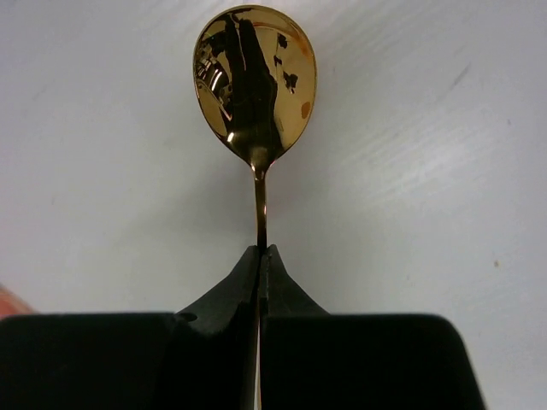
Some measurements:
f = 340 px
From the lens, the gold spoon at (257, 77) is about 11.1 cm away.
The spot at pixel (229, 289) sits 9.3 cm from the camera.
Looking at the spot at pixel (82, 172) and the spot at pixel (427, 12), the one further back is the spot at pixel (82, 172).
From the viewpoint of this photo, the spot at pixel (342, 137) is 14.9 cm away.
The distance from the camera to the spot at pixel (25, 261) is 19.4 cm.
